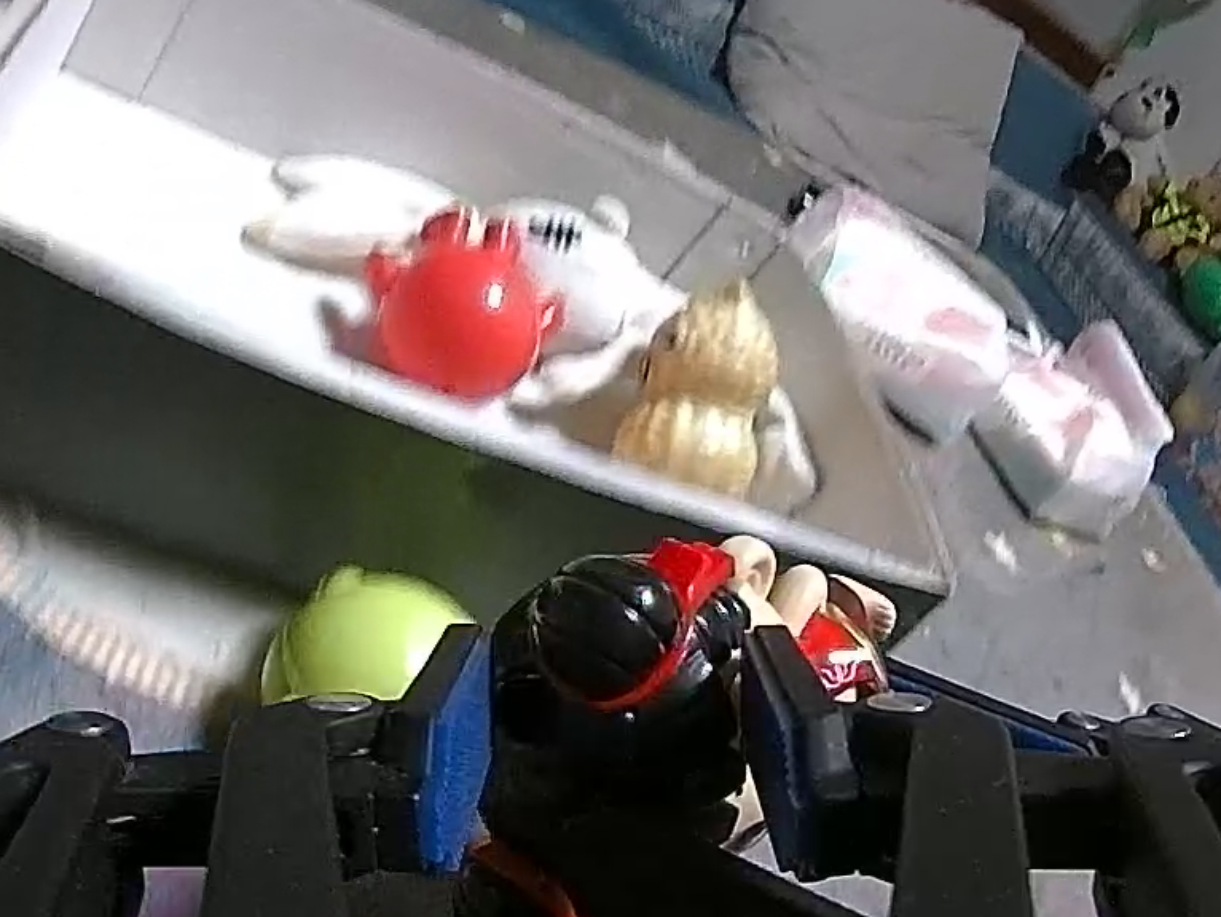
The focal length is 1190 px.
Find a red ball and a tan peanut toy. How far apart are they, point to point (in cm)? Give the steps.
Red ball: at (461, 326), depth ≈ 33.9 cm
Tan peanut toy: at (708, 389), depth ≈ 37.0 cm
Difference in the image plane ≈ 7.5 cm
Depth difference = 37.0 - 33.9 = 3.1 cm
Total distance = √(difference in the image plane² + depth difference²) = √(7.5² + 3.1²) = 8.1 cm
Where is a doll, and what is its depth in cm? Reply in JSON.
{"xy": [628, 669], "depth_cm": 14.7}
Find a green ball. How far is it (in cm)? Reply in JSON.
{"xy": [365, 637], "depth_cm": 22.9}
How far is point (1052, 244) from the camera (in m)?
2.48
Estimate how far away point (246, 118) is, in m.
0.40
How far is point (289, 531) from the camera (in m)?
0.27
